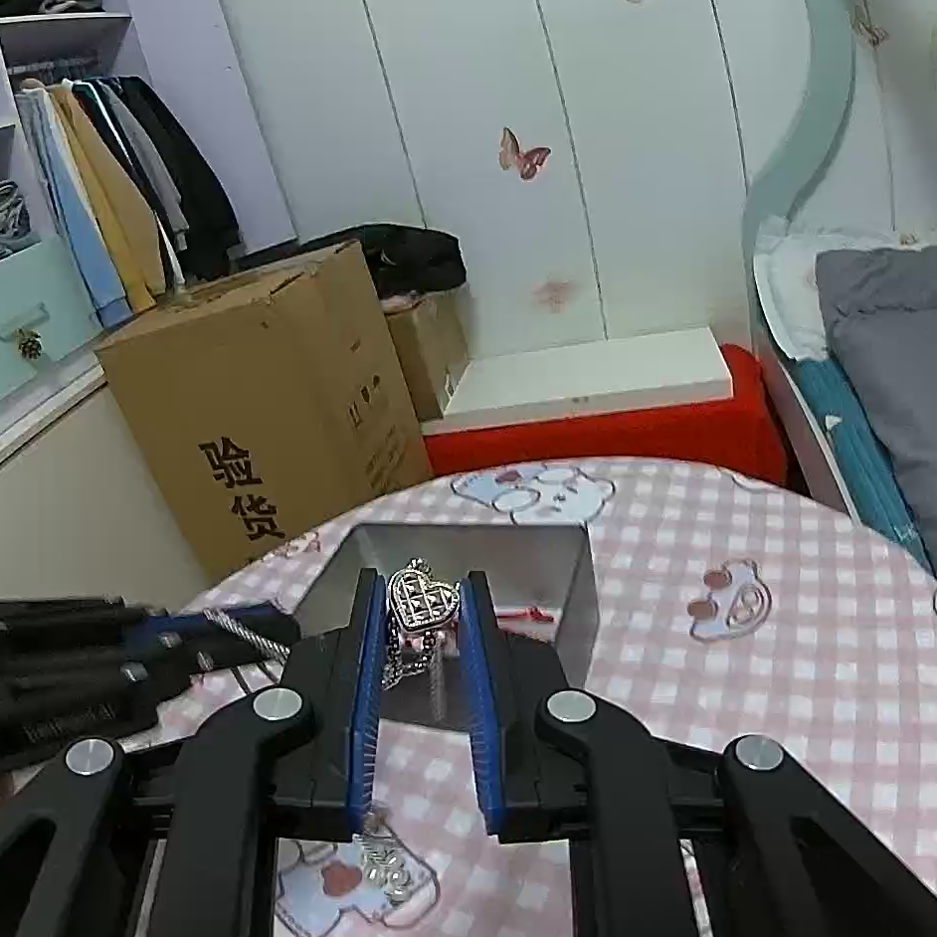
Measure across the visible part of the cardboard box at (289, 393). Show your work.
Physical span ≈ 52.4 cm
Endpoints: (147, 462), (392, 345)
Span in pixels = √((392 - 147)² + (462 - 345)²) = 272 px
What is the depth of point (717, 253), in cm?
128.2
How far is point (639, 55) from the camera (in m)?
1.101
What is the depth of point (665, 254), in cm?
132.4
